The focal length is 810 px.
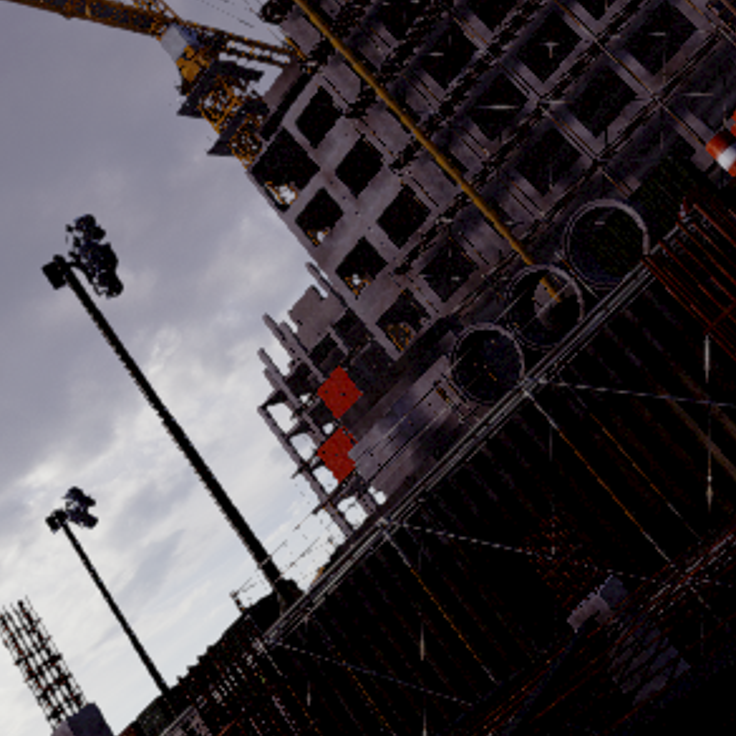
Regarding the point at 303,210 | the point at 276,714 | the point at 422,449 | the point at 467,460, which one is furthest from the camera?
the point at 303,210

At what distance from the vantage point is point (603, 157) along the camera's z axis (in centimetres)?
3572

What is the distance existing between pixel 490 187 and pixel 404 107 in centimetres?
672

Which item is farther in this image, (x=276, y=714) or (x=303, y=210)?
(x=303, y=210)

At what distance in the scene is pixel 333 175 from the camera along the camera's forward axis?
45.9 meters

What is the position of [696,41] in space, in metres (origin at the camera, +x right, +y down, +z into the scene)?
(14.97, -14.89, 33.25)

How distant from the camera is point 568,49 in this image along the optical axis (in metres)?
42.5

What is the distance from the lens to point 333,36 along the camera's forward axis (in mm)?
41567

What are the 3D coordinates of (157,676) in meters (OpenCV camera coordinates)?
(-7.83, 11.83, 36.22)

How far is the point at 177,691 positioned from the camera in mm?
57602

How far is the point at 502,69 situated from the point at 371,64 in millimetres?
11043

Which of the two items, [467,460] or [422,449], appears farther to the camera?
[422,449]

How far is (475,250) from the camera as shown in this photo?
41.3 metres

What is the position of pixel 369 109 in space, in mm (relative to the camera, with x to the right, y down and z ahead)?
(151, -14401, 43828)

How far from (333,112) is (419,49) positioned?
9203mm

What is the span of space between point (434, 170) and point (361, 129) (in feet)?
17.1

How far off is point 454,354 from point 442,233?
26.6 metres

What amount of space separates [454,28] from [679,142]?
1403cm

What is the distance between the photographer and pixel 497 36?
37000 millimetres

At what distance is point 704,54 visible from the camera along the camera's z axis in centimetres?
3263

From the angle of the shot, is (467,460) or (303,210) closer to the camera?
(467,460)

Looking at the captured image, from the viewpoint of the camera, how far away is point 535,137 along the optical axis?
127ft

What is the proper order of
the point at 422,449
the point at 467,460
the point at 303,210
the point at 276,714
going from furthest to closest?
the point at 303,210 > the point at 422,449 > the point at 467,460 > the point at 276,714
